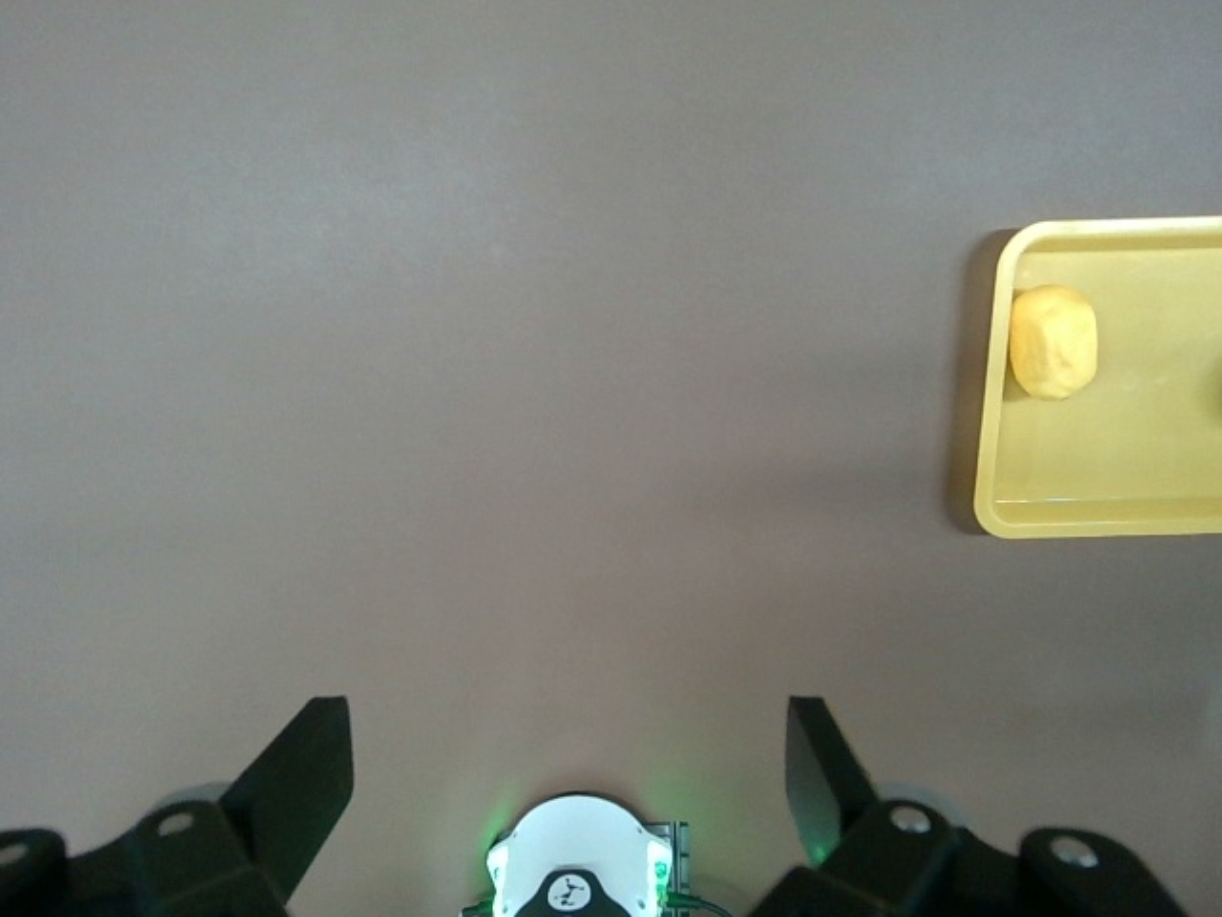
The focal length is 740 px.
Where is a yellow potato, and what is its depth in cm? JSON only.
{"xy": [1054, 333], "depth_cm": 56.1}
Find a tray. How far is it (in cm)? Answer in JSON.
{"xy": [1121, 457], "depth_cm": 62.6}
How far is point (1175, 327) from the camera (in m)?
0.599
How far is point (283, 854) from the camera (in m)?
0.121
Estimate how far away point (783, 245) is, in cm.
58.8
